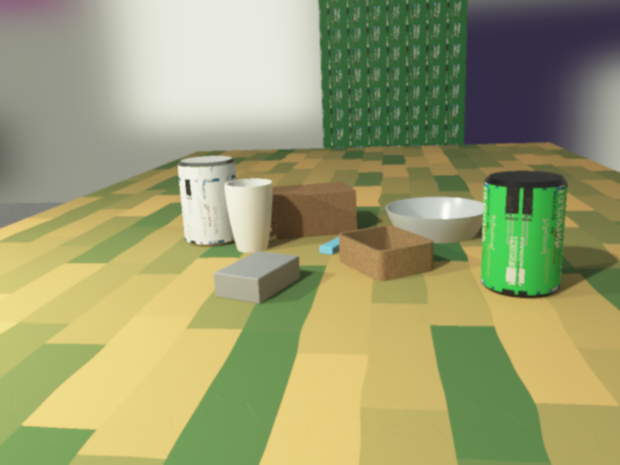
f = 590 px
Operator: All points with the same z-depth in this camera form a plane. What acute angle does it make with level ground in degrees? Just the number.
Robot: 75
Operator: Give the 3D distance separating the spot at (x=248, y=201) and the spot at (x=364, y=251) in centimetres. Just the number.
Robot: 17
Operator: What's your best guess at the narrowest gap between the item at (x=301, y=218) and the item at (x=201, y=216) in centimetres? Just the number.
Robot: 5
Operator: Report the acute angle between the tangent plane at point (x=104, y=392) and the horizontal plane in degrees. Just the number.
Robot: 0
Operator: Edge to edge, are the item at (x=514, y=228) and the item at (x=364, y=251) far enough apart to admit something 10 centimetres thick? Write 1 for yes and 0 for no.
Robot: 0
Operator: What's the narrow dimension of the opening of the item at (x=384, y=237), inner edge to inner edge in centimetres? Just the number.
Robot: 7
